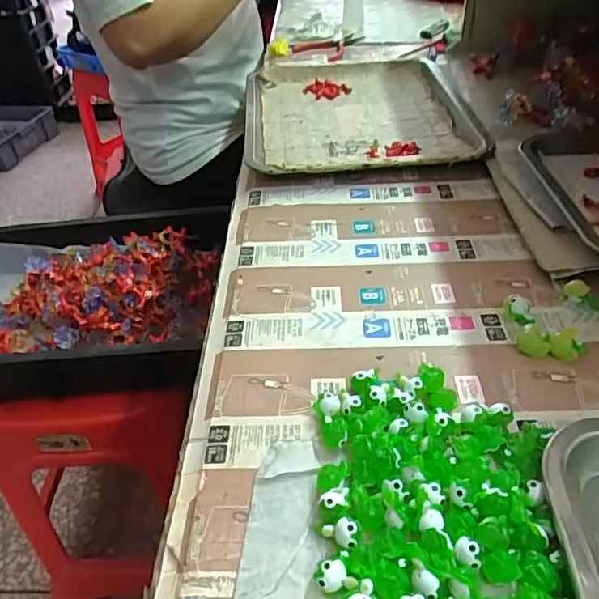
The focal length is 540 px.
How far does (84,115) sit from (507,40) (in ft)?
7.738

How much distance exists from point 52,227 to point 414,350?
0.724 meters

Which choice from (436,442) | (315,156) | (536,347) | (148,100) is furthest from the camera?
(148,100)

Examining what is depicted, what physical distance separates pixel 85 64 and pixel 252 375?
195.7 centimetres

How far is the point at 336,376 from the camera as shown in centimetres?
36.8

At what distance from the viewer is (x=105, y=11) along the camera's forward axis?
0.794 meters

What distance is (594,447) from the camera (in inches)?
11.84

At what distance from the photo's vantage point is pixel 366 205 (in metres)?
0.530

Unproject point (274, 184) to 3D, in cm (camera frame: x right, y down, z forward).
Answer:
(-2.6, -11.8, 55.8)

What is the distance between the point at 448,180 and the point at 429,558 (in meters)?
0.394

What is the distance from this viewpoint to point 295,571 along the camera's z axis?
0.274m

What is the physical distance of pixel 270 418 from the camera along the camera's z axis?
346 millimetres

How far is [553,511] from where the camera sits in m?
0.275

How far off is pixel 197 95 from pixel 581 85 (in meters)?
0.639

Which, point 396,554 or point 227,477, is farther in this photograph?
point 227,477

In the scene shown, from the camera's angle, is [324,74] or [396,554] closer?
[396,554]

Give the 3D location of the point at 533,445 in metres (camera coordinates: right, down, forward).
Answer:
(0.133, 0.083, 0.309)

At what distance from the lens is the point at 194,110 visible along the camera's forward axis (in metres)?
0.997

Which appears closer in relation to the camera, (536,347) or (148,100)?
(536,347)

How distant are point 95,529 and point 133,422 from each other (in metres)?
0.589

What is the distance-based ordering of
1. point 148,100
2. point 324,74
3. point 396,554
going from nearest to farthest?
point 396,554
point 324,74
point 148,100

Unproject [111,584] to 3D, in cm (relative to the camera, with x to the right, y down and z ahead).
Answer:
(-31.4, 47.7, 90.9)

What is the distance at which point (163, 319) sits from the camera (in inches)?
30.32
